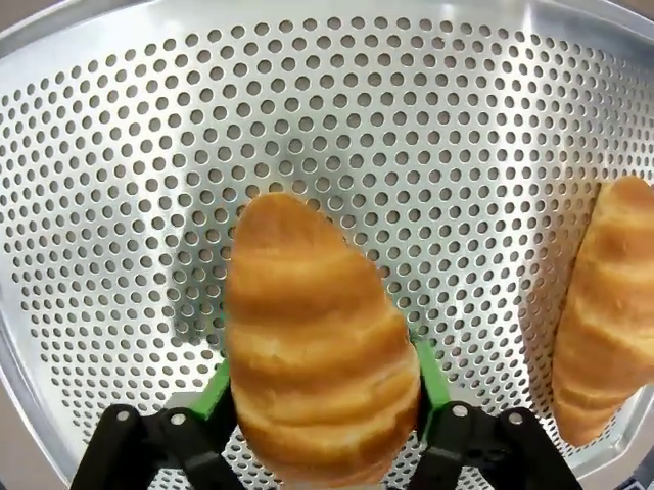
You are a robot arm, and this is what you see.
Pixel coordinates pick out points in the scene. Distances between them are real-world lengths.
Prompt: Report the point-to-point distance between pixel (421,257) and pixel (124,44).
Response: Straight line: 13.6 centimetres.

Prompt: Report the point-to-point distance between pixel (577,441) and pixel (342,162).
Response: Straight line: 18.7 centimetres.

Prompt: Report the point-to-point distance between pixel (126,386) and pixel (206,304).
Response: Straight line: 6.2 centimetres.

Prompt: how far away is pixel (342,162) from the camera in this shot
Response: Roughly 12.4 centimetres.

Prompt: In this picture, how far from the camera is pixel (577,441)?
Response: I'd estimate 14.8 centimetres.

Prompt: Quick one: depth of pixel (124,44)?
Response: I'd say 10.2 centimetres.

Prompt: Estimate how far from the lens pixel (421,257) is.
Response: 13.7 centimetres from the camera.

